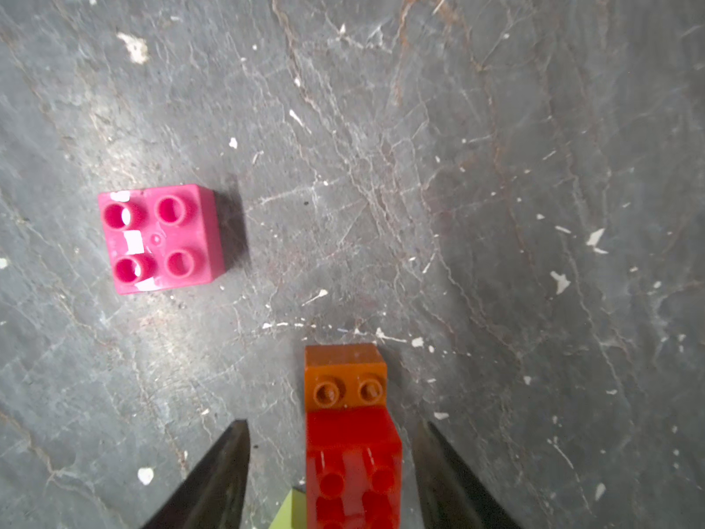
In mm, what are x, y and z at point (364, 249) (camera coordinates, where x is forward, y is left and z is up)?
(126, -4, 6)

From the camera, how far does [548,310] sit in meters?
0.144

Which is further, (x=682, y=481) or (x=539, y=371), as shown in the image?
(x=682, y=481)

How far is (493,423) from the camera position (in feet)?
0.484

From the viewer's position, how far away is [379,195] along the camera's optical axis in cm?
12.5

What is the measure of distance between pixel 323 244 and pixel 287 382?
59 millimetres

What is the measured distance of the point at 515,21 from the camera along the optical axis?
12.5 cm

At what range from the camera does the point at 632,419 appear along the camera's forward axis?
160 millimetres

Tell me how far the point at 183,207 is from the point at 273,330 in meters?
0.058

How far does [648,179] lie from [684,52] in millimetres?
51

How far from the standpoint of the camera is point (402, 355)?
0.445 feet

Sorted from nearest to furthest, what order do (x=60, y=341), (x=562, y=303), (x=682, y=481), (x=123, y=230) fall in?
(x=123, y=230)
(x=60, y=341)
(x=562, y=303)
(x=682, y=481)

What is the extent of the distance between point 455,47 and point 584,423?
177mm

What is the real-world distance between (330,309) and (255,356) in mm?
37

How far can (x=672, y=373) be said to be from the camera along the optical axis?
16.0 cm

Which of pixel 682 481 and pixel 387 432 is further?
pixel 682 481

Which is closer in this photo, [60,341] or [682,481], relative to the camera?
[60,341]

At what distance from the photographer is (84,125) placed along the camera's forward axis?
104mm

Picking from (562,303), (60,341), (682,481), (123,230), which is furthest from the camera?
(682,481)

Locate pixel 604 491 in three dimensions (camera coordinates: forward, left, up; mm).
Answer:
(164, -133, -112)

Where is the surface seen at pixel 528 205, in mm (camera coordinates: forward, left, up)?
(136, -77, 24)

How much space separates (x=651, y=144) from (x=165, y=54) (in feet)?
0.680

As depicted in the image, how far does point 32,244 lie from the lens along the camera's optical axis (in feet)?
0.347
